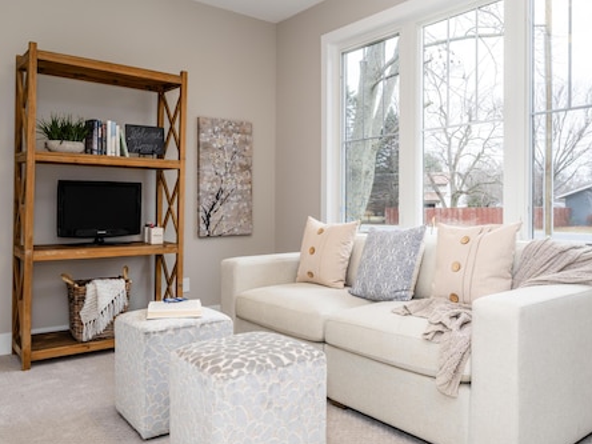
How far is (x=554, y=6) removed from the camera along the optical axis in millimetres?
2744

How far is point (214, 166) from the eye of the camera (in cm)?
448

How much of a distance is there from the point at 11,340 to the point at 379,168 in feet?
9.43

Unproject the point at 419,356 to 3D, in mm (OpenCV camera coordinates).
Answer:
(502, 547, 2024)

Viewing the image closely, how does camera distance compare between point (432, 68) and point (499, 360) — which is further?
point (432, 68)

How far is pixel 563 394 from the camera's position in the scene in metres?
1.87

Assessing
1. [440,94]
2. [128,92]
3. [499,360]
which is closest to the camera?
[499,360]

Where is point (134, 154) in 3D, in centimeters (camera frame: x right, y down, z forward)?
(-117, -50, 381)

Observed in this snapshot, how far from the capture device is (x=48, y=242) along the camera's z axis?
3.75m

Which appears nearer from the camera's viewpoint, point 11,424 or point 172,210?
point 11,424

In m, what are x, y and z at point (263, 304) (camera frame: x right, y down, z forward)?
(-0.18, 0.48, 2.98)

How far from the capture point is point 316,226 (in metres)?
3.45

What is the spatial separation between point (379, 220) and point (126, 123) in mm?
2106

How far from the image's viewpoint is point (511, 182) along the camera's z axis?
2.88 metres

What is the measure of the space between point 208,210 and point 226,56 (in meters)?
1.38

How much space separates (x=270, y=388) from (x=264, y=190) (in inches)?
127

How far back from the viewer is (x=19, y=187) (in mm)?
3566

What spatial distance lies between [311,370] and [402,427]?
0.63 meters

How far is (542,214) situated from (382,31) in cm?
192

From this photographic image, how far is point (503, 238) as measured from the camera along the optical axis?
2363 millimetres

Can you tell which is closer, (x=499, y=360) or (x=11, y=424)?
(x=499, y=360)

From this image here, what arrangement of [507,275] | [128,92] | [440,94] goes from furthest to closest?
[128,92] > [440,94] > [507,275]

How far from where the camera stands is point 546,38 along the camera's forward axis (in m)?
2.78
